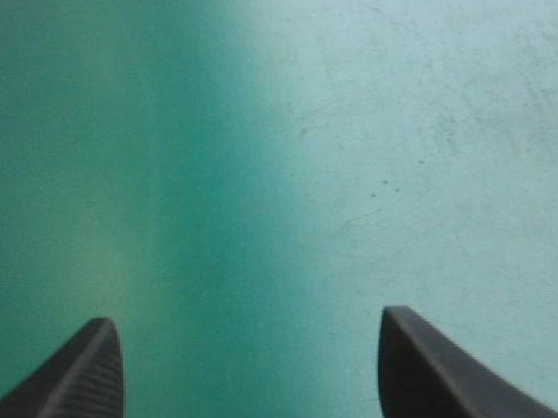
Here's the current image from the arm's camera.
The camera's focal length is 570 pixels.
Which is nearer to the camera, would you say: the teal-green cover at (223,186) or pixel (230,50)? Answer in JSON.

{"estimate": "teal-green cover at (223,186)"}

